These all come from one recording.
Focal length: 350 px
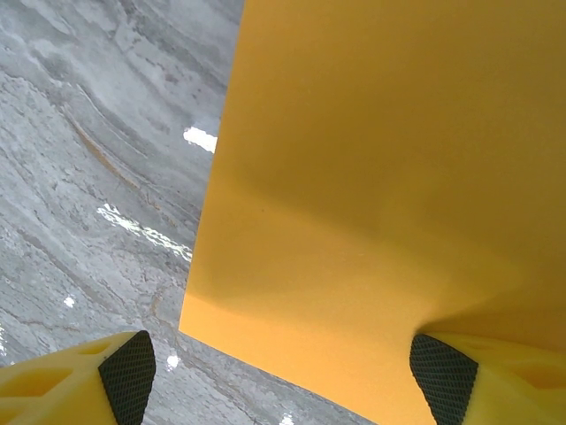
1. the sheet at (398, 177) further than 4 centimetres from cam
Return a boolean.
True
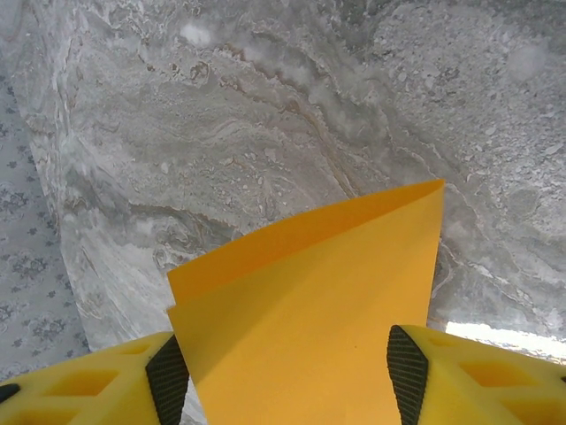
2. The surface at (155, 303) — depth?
37.9 centimetres
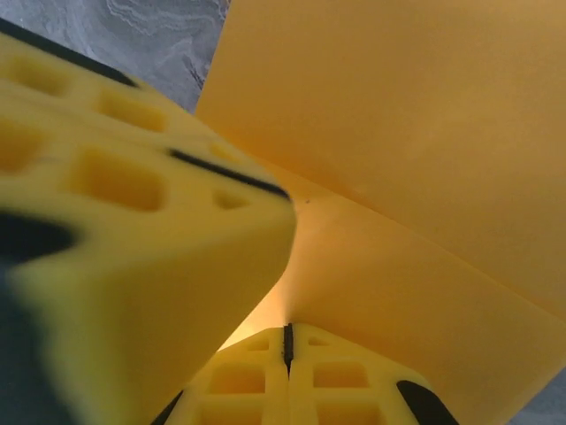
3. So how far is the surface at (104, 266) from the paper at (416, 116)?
6.2 centimetres
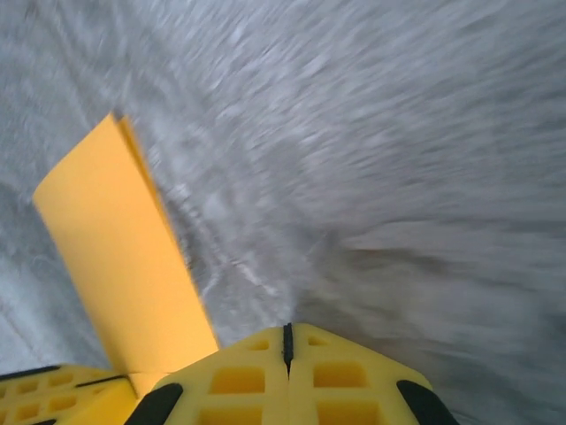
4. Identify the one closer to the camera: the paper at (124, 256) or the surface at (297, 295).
The surface at (297, 295)
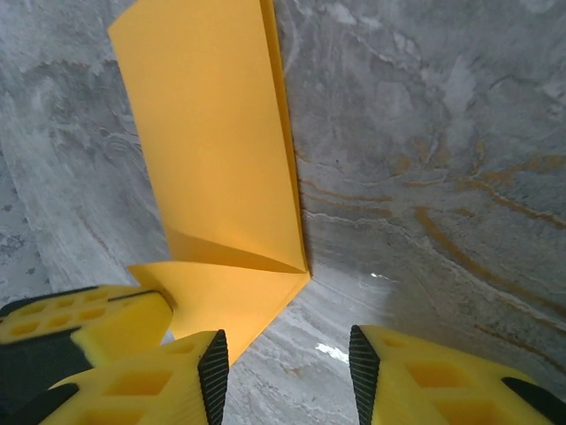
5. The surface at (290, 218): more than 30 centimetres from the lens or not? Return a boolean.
False
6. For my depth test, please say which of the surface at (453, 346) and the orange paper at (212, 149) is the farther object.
The orange paper at (212, 149)
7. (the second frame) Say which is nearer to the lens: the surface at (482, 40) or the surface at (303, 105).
The surface at (482, 40)
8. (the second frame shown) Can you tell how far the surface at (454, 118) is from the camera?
15.0 centimetres
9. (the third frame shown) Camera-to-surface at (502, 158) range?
6.3 centimetres
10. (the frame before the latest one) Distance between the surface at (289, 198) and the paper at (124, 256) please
8.9 centimetres
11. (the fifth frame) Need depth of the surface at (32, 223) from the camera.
49.8 centimetres
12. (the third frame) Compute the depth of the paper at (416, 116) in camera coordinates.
6.9 centimetres
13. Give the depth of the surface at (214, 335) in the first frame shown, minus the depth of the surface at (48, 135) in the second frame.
-34.6 centimetres
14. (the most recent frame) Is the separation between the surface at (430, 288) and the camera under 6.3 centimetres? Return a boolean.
False
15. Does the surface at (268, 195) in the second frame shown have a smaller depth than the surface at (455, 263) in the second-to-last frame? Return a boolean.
False
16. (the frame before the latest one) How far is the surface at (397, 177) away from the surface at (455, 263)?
2.0 centimetres
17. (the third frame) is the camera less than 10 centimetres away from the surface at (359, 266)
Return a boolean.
True
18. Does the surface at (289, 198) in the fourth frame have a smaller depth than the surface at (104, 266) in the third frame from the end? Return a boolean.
False
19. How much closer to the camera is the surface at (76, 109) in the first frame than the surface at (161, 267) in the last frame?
6.6 centimetres
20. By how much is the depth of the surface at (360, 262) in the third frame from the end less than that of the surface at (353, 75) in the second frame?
9.5 centimetres
